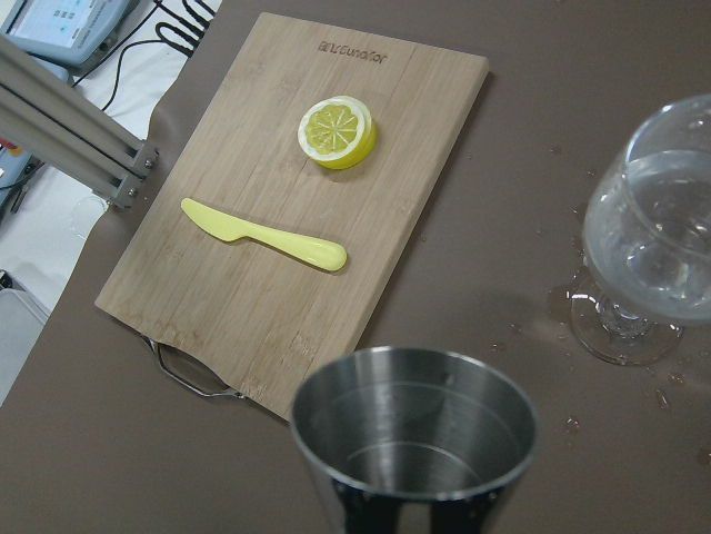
The estimated depth of the surface at (80, 85) from the camera is 712 millimeters.
The range from the camera to the surface at (291, 494) is 347 millimeters.
Measured from the camera, the surface at (508, 90) is 445 millimeters away.
Relative to the camera, the surface at (166, 306) sits at a depth of 428 millimeters.
